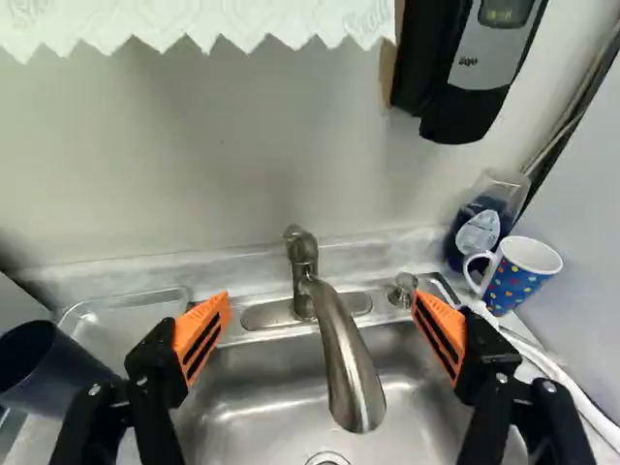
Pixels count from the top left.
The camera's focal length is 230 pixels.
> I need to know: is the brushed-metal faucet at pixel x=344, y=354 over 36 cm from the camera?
Nope
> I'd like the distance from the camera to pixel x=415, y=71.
27.5 cm.
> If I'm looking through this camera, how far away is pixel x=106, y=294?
45.6 cm from the camera.
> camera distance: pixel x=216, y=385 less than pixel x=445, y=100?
Nope
